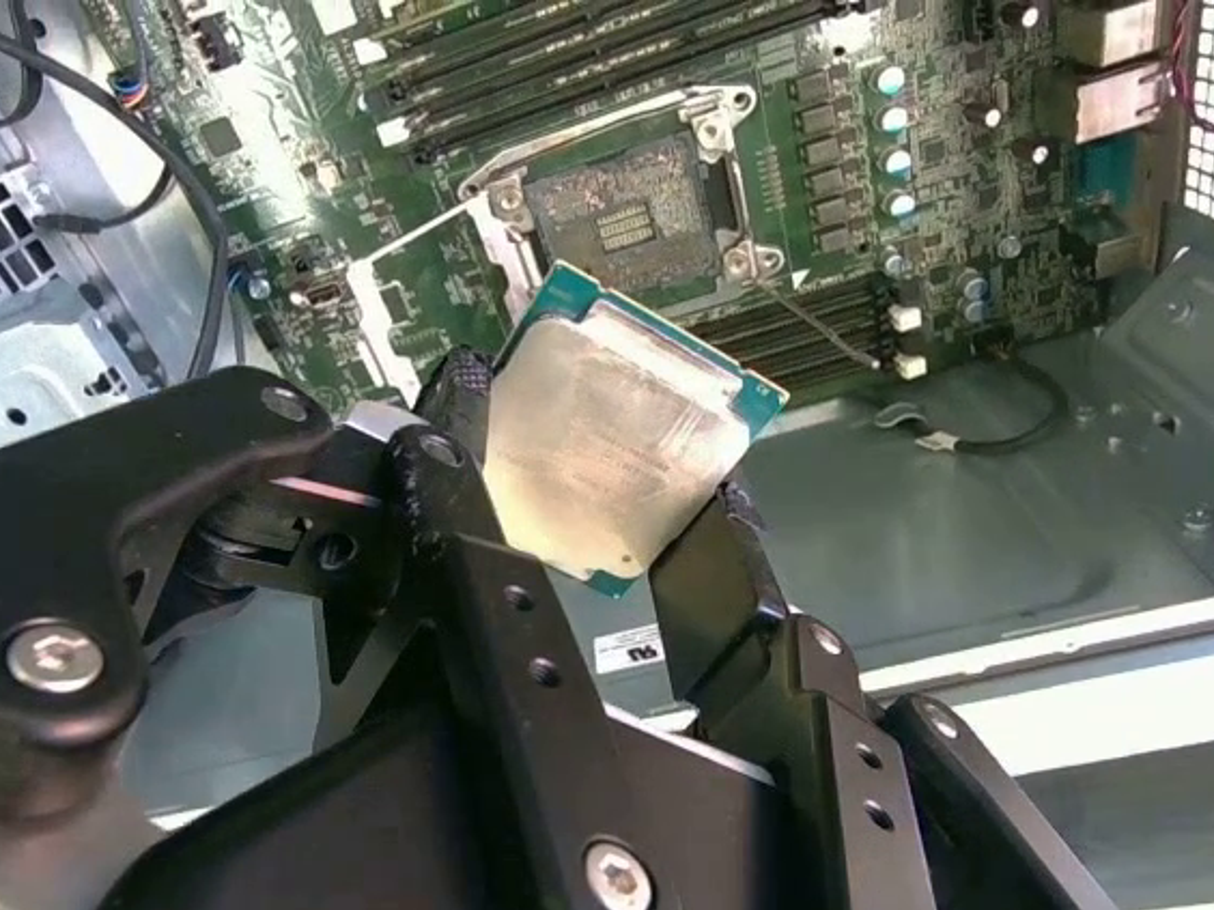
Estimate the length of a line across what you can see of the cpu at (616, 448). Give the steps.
Actual span ≈ 4.3 cm
Edges: (494, 376), (707, 502)
Span in pixels = √((707 - 494)² + (502 - 376)²) = 247 px
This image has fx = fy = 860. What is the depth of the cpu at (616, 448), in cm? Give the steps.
Distance from the camera = focal length × actual span / span in pixels = 860 × 4.3 / 247 = 15.0 cm
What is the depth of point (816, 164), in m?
0.283
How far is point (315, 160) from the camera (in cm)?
29.0
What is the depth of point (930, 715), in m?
0.111
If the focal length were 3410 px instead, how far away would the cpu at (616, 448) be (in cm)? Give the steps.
Distance from the camera = focal length × actual span / span in pixels = 3410 × 4.3 / 247 = 59.4 cm
